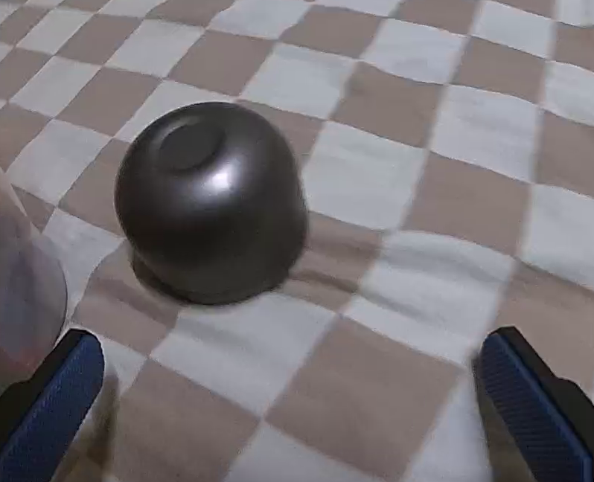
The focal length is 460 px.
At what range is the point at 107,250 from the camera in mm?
150

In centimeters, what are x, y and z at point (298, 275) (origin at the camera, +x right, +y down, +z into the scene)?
(0.0, 1.0, 13.7)

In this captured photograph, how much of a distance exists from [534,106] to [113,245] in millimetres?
166

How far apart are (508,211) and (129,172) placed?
116 mm

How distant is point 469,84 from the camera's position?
0.167 metres

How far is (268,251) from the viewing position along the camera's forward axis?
0.122m

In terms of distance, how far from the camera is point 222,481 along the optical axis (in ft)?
0.350

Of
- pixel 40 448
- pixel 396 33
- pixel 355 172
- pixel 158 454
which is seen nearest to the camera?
pixel 40 448

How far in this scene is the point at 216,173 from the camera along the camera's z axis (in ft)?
0.371

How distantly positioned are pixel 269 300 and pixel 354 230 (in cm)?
3.5

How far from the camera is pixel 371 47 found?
0.607 ft

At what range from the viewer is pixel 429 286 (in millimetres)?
129

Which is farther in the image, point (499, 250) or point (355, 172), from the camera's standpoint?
point (355, 172)

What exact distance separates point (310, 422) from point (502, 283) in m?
0.068

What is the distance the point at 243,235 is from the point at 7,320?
0.075 meters

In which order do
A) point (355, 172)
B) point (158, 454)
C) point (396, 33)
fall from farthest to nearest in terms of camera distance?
1. point (396, 33)
2. point (355, 172)
3. point (158, 454)

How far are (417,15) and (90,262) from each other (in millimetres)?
178

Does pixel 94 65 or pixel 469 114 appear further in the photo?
pixel 94 65

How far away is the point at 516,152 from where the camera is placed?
148mm

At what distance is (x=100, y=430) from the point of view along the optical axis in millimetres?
118

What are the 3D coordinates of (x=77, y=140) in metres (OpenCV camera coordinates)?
(-0.095, -0.042, 0.177)

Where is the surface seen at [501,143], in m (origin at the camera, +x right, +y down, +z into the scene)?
(0.074, -0.034, 0.150)
